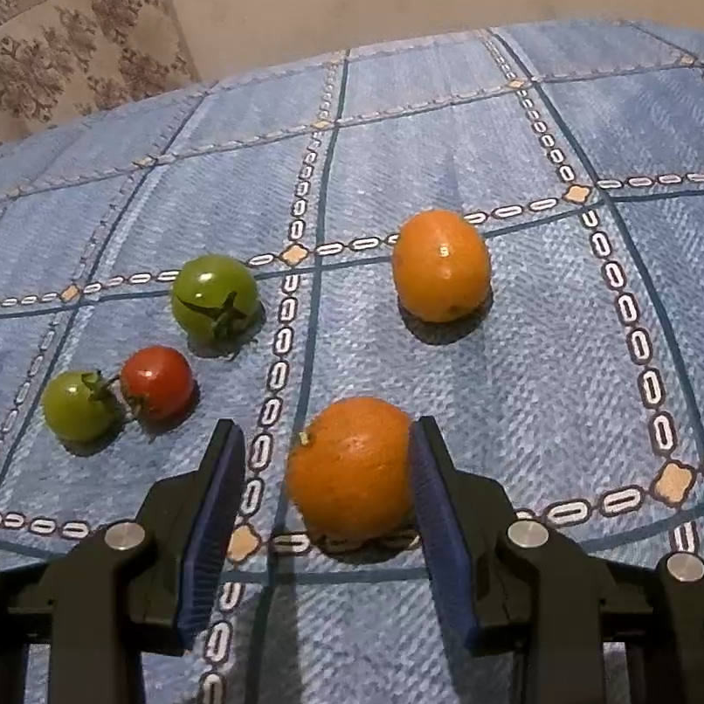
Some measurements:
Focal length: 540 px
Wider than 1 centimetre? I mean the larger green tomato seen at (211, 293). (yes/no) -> yes
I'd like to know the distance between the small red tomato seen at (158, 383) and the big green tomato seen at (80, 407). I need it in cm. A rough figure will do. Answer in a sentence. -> The actual distance between the small red tomato seen at (158, 383) and the big green tomato seen at (80, 407) is close to 3 centimetres.
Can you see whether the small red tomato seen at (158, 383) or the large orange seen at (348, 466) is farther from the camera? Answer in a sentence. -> Between the small red tomato seen at (158, 383) and the large orange seen at (348, 466), the more distant from the lens is the small red tomato.
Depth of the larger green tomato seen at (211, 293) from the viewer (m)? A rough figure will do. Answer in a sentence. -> In camera coordinates, the larger green tomato seen at (211, 293) has a depth of 0.19 metres.
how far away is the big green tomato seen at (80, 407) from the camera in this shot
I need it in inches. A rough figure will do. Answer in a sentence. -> From the viewpoint of this photo, the big green tomato seen at (80, 407) is 7 inches away.
